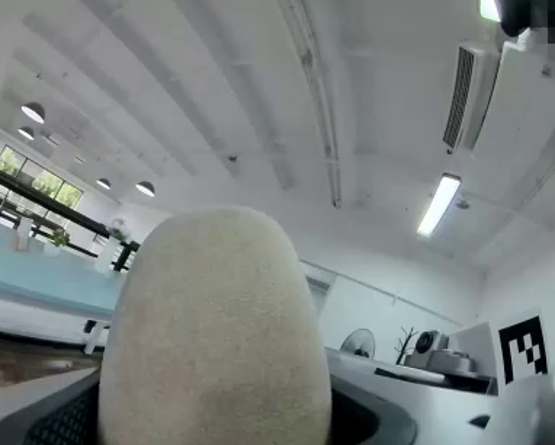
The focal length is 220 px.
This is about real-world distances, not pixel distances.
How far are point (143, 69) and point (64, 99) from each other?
9.440ft

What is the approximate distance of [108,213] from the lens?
6.29 metres

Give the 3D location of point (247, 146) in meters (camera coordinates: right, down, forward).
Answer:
(-0.550, -1.558, 4.429)

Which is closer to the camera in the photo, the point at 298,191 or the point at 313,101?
the point at 313,101

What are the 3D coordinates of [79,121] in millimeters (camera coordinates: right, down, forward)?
(-5140, -3118, 4283)

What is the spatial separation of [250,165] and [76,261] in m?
4.27

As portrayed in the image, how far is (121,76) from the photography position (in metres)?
3.27

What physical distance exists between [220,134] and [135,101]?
203.4 cm

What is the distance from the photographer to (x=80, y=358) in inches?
39.01

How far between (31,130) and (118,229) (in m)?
6.88

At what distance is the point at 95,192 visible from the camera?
19.806 ft

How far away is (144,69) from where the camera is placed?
10.083 feet

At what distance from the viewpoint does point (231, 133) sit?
13.999 ft

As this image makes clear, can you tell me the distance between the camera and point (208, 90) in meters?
3.45

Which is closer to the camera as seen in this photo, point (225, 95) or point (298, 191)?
point (225, 95)

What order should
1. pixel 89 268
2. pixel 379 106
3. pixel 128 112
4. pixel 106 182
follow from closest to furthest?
1. pixel 89 268
2. pixel 379 106
3. pixel 128 112
4. pixel 106 182

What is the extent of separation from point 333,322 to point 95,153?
26.677ft

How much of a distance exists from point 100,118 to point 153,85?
2.22m

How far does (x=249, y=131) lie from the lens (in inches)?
159.48

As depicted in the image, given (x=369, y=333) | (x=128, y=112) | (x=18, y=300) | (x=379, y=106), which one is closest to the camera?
(x=18, y=300)

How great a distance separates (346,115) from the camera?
2736mm

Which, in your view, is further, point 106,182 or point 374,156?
point 106,182

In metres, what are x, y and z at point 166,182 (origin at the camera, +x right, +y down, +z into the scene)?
(-3.492, -1.403, 6.477)
